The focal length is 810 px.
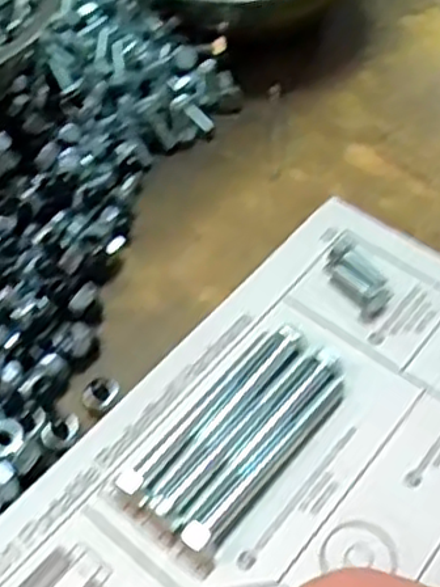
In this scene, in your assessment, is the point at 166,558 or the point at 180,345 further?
the point at 180,345

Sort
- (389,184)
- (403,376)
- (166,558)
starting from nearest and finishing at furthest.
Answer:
(166,558)
(403,376)
(389,184)

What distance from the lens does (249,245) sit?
0.46 meters

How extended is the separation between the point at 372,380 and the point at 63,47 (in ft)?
0.93

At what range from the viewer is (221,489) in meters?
0.36

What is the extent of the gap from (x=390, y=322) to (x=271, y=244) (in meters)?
0.08

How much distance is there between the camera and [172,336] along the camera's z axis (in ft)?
1.39

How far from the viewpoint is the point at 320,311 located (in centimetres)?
42.5

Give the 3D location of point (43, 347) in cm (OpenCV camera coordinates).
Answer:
(-8.9, 2.7, 41.3)

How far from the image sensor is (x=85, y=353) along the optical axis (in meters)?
0.41

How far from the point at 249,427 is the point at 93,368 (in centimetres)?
8.9

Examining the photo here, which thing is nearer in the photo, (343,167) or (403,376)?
(403,376)

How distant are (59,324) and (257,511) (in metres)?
0.14

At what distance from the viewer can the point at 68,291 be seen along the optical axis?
427 millimetres

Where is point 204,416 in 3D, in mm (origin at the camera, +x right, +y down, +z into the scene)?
(-7, 57, 385)

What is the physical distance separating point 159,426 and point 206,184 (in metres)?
0.17

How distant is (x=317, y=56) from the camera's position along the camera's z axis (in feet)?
1.87

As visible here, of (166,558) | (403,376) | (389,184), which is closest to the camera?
(166,558)

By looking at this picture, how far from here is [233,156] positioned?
0.51 metres

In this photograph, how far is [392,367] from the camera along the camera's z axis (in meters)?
0.41

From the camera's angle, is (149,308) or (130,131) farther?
(130,131)

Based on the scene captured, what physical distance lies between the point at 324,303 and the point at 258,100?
0.559 feet

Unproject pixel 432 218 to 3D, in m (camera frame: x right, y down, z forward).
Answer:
(0.126, -0.045, 0.480)
